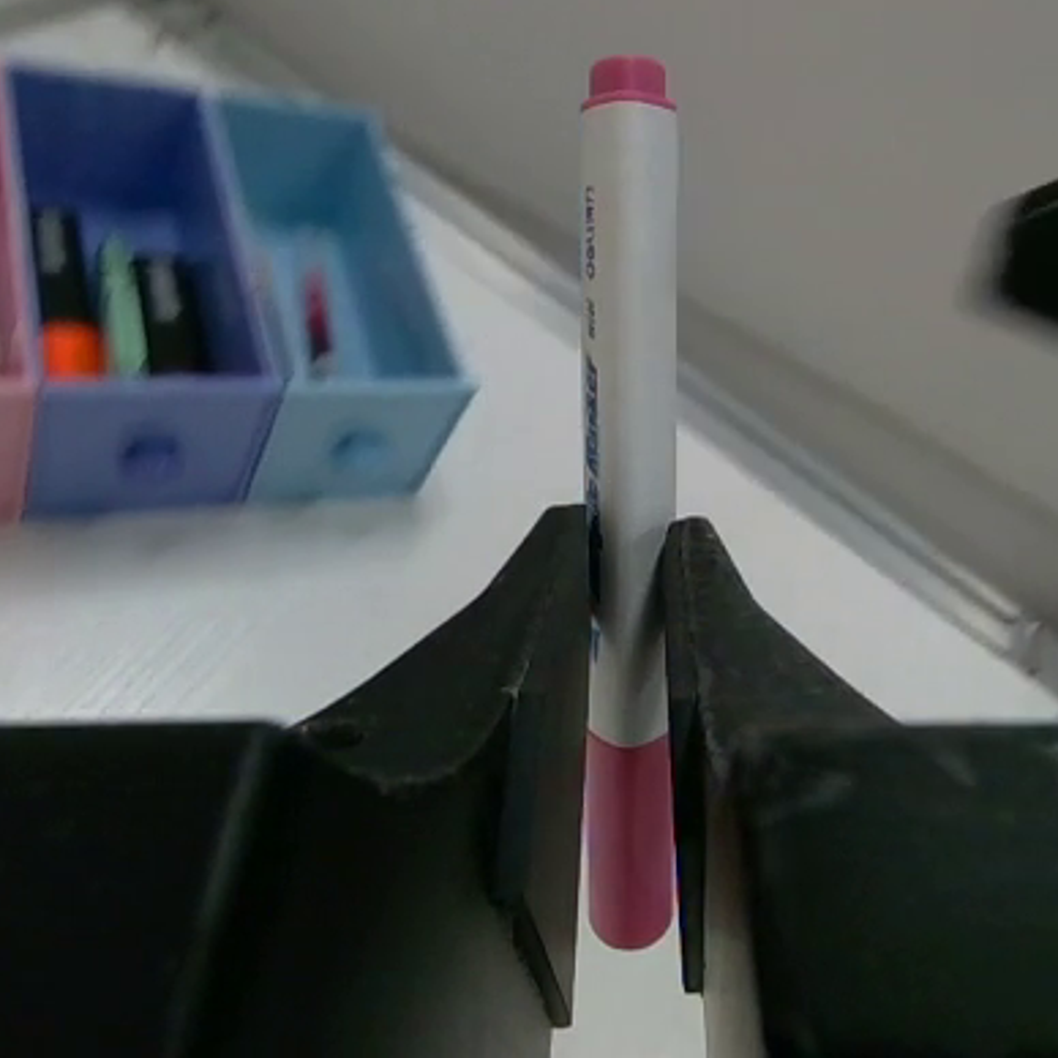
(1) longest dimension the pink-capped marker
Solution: 11.9 centimetres.
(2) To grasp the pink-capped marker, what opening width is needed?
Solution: 1.2 centimetres.
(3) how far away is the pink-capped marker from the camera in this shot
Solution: 13.5 centimetres.
